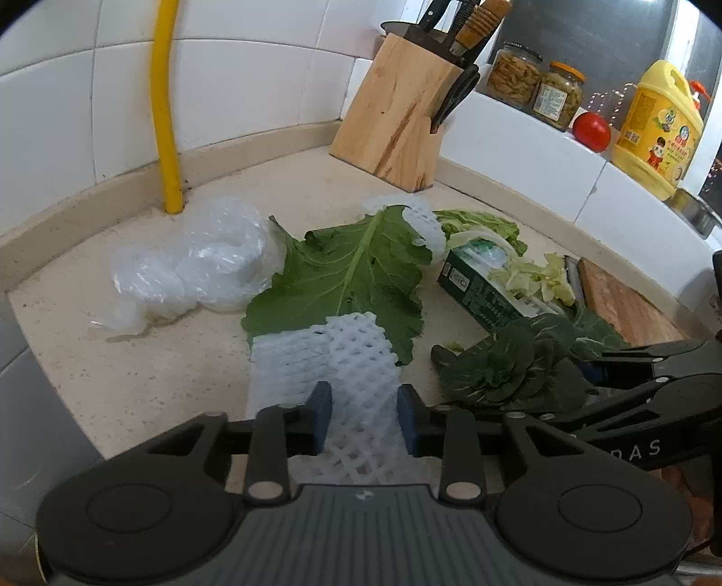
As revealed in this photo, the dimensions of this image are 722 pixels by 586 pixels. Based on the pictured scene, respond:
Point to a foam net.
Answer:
[342,360]

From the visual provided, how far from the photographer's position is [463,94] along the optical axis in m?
0.373

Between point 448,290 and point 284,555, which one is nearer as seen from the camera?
point 284,555

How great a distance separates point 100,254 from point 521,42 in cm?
71.6

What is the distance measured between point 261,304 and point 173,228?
5.60 inches

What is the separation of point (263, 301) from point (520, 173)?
46.6cm

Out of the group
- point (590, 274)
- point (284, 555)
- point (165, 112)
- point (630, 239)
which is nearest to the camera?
point (284, 555)

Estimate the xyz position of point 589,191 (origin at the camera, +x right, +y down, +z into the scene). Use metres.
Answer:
(0.362, -0.190, 0.429)

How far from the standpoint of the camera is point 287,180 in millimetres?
386

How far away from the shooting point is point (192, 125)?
28.9 cm

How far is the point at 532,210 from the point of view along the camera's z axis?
0.481 metres

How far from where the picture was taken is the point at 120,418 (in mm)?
137

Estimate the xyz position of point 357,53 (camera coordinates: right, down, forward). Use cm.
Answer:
(-1.1, -44.3, 46.2)

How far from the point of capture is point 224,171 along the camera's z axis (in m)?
0.356

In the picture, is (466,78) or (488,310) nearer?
(488,310)

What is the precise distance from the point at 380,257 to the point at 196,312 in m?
0.144

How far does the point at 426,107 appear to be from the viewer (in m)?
0.371

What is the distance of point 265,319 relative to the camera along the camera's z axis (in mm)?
203
